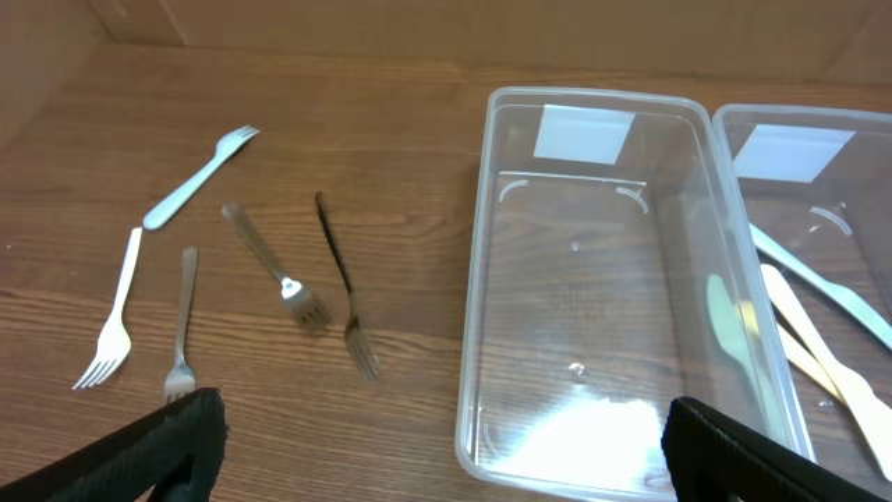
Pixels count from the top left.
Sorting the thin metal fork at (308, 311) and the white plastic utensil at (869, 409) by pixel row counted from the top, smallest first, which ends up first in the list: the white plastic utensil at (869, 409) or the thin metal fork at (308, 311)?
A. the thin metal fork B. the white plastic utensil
A.

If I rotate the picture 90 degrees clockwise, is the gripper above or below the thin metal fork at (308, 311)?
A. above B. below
B.

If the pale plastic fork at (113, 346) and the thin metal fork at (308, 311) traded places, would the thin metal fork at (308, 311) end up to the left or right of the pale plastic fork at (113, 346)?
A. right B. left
B.

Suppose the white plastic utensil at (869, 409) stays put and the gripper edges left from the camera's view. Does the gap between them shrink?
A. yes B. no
B.

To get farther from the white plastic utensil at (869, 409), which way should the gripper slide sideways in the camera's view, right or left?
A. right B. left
B.

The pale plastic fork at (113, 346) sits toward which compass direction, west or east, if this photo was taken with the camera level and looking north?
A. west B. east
A.

